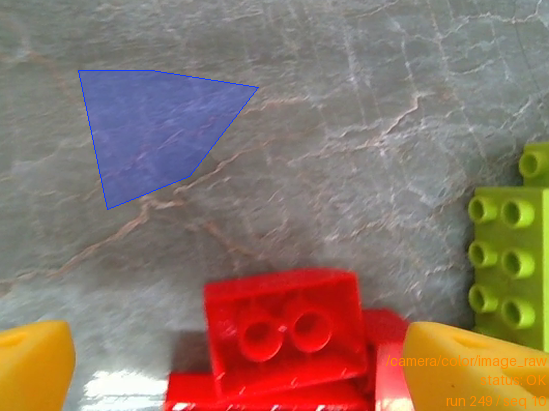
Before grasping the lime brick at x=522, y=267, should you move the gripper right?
yes
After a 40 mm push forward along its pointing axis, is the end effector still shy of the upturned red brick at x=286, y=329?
no
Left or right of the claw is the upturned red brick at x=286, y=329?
Hmm, right.
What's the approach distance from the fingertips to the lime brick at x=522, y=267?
35 mm more.
